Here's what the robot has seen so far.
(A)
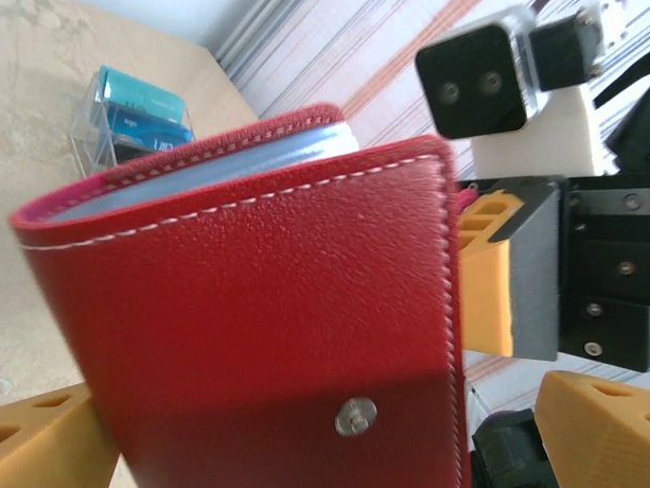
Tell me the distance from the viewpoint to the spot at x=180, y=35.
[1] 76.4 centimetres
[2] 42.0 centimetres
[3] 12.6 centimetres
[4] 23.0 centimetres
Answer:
[1] 76.4 centimetres
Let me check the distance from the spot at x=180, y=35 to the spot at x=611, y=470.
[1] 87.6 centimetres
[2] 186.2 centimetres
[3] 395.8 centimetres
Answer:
[1] 87.6 centimetres
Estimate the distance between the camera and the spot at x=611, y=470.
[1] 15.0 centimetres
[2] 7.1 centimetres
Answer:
[2] 7.1 centimetres
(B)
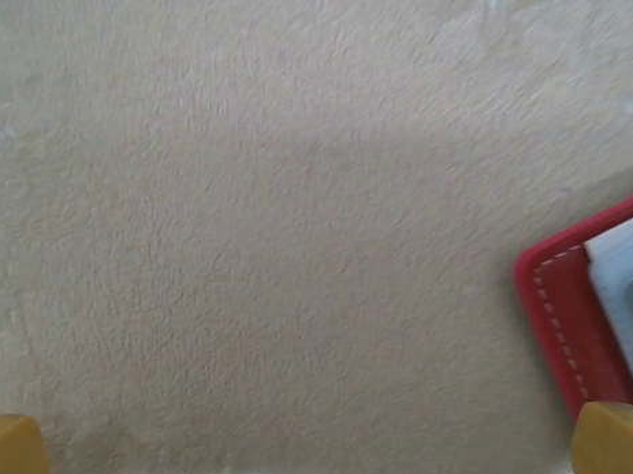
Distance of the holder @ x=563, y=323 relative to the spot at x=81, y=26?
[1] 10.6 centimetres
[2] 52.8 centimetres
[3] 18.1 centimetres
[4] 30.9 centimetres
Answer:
[1] 10.6 centimetres
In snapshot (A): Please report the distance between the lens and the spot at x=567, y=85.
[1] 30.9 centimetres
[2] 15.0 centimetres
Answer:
[2] 15.0 centimetres
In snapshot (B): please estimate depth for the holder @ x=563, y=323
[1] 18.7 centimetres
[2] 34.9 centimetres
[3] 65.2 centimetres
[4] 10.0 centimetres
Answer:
[4] 10.0 centimetres
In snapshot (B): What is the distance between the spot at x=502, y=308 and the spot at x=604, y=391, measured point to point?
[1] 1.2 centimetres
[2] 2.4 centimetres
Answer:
[2] 2.4 centimetres
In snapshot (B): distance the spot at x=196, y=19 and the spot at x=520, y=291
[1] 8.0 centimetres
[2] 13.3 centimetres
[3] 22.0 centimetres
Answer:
[1] 8.0 centimetres
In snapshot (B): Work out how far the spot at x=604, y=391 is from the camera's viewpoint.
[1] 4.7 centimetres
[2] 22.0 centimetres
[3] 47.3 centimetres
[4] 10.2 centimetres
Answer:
[4] 10.2 centimetres
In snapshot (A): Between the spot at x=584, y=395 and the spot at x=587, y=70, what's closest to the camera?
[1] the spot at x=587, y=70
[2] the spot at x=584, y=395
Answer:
[2] the spot at x=584, y=395
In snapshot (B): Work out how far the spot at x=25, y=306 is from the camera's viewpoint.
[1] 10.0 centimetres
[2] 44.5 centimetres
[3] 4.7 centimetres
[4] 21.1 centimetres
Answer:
[1] 10.0 centimetres
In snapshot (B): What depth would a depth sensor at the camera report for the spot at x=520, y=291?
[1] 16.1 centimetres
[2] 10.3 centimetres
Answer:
[2] 10.3 centimetres
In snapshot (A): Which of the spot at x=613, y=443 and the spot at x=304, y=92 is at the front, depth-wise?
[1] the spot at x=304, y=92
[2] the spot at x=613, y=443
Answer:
[2] the spot at x=613, y=443
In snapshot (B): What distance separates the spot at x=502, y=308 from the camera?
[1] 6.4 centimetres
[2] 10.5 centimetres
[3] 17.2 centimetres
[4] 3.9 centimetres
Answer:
[2] 10.5 centimetres
